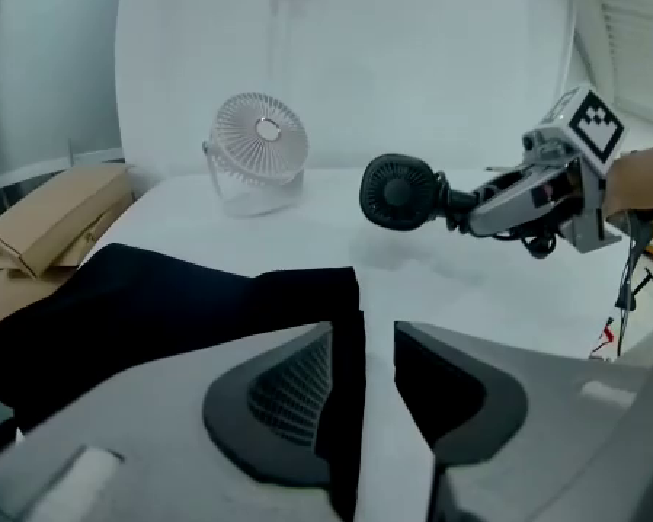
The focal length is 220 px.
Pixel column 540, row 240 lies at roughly 14.5 cm from the camera.
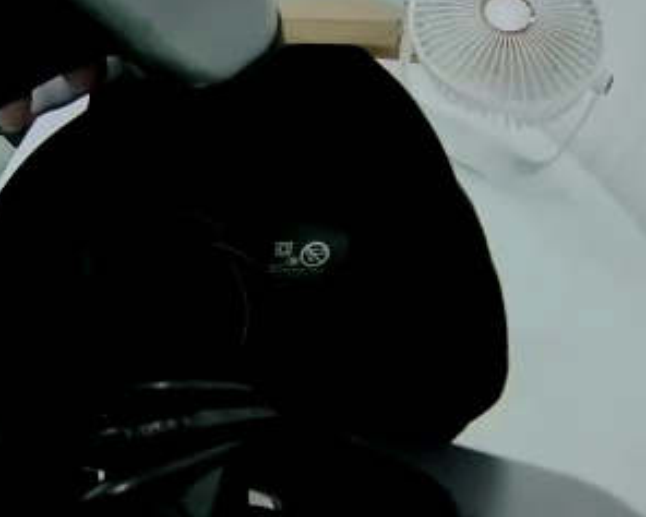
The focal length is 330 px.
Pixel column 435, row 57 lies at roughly 24.0 cm from the camera.
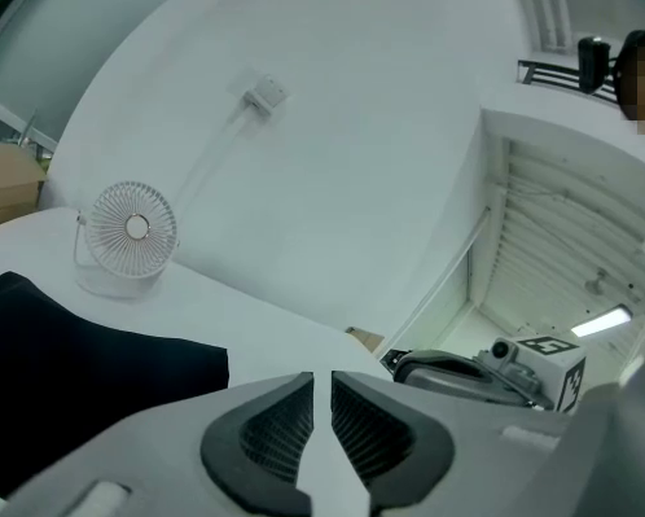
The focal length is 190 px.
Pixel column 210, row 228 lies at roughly 52.3 cm from the camera.
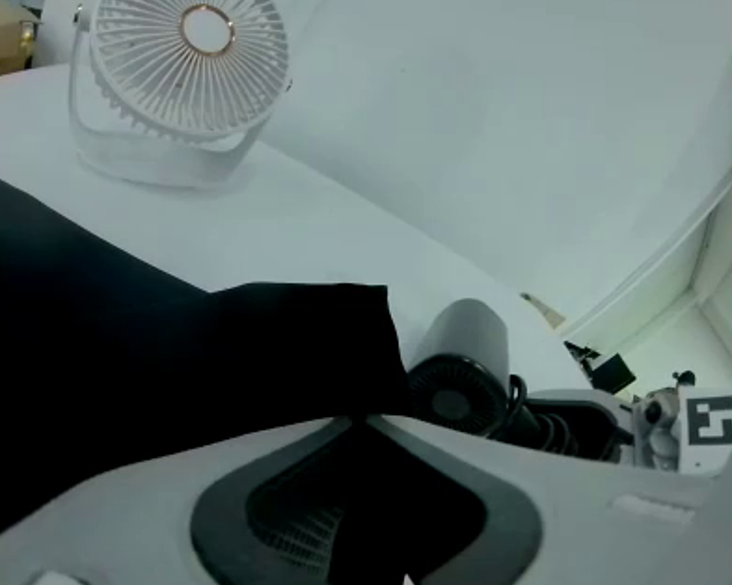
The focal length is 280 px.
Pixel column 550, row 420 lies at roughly 19.8 cm from the camera.
